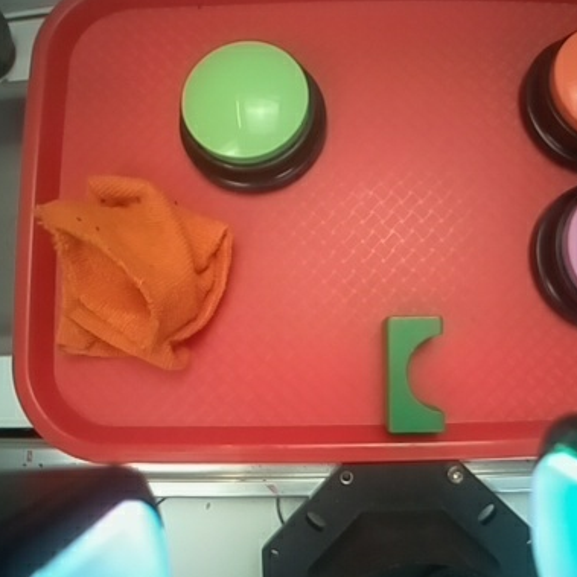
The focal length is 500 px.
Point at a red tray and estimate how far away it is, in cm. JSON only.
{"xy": [349, 5], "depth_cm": 32.0}
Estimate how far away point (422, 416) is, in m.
0.276
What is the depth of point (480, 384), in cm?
29.4
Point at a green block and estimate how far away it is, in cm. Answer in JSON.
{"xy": [399, 376], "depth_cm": 27.8}
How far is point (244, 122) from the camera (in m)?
0.285
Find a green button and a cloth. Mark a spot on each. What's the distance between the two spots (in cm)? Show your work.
Green button: at (248, 102), depth ≈ 28.5 cm
Cloth: at (137, 271), depth ≈ 27.0 cm
Offset across the image ≈ 11.4 cm
Depth offset = 28.5 − 27.0 = 1.5 cm
Total distance = √(offset across the image² + depth offset²) = √(11.4² + 1.5²) = 11.5 cm
